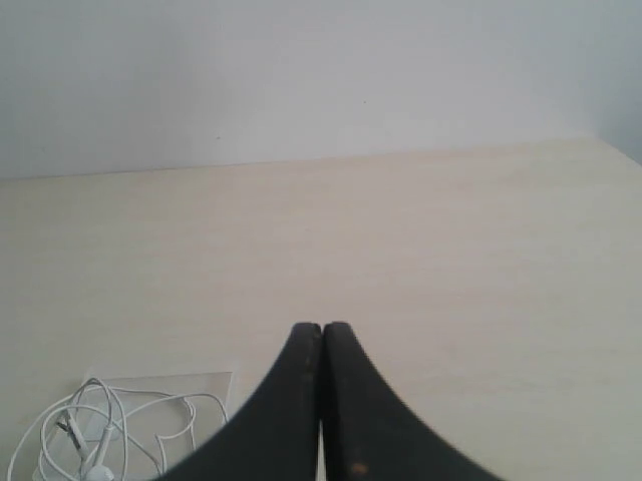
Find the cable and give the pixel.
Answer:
(105, 439)

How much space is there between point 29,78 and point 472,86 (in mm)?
583

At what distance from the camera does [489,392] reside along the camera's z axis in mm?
337

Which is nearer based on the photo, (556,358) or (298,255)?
(556,358)

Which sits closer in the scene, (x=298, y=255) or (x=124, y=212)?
(x=298, y=255)

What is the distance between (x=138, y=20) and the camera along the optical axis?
23.95 inches

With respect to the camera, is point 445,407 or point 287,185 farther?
point 287,185

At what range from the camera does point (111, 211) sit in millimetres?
610

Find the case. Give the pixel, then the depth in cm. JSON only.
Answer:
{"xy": [196, 385], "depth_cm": 35.9}

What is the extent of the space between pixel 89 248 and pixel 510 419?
17.45 inches

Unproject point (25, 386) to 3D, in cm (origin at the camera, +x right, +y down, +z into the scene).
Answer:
(-21.8, 12.2, 37.1)

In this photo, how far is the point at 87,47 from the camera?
2.060 feet

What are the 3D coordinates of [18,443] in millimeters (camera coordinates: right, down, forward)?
(-197, 145, 326)

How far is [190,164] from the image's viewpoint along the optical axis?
2.342ft

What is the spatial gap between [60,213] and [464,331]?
1.629ft

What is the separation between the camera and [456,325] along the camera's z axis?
0.395 m

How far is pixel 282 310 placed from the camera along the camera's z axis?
1.393ft

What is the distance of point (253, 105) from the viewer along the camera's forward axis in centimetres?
66.7

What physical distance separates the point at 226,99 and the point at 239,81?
0.102 ft
